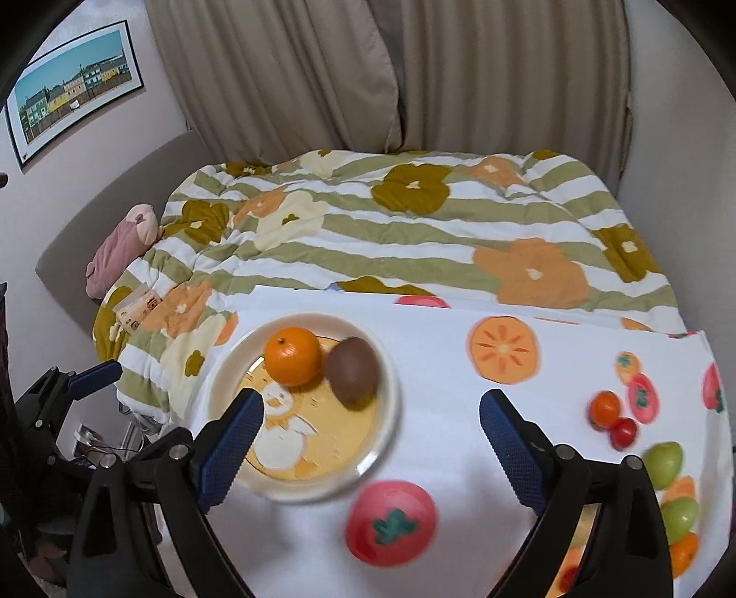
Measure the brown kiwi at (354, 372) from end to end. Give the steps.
Physical size ≈ 6.0 cm
Edges: (336, 345), (372, 399)
Size in pixels = √((372 − 336)² + (399 − 345)²) = 65 px
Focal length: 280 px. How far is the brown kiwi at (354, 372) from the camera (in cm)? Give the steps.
Depth = focal length × physical size / size in pixels = 280 × 6.0 / 65 = 25.8 cm
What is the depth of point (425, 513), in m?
0.192
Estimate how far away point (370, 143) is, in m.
1.020
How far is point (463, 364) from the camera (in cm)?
27.4
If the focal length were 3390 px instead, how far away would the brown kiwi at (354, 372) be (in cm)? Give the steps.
Depth = focal length × physical size / size in pixels = 3390 × 6.0 / 65 = 312.9 cm
